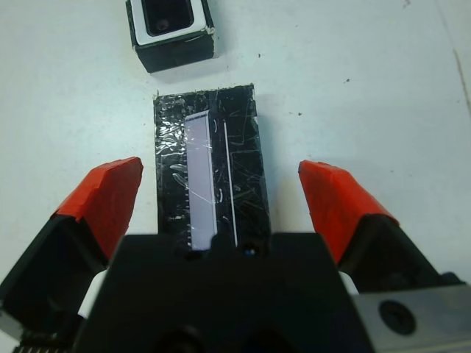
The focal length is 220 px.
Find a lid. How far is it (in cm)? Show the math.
Position in the image: (210, 169)
Opposite edges: (156, 175), (262, 163)
Size in pixels = √((262 - 156)² + (175 - 163)²) = 107 px
Actual size ≈ 5.3 cm
Depth = focal length · actual size / size in pixels = 220 · 5.3 / 107 = 10.9 cm
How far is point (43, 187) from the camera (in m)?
0.147
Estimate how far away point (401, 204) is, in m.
0.124
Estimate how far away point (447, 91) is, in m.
0.130
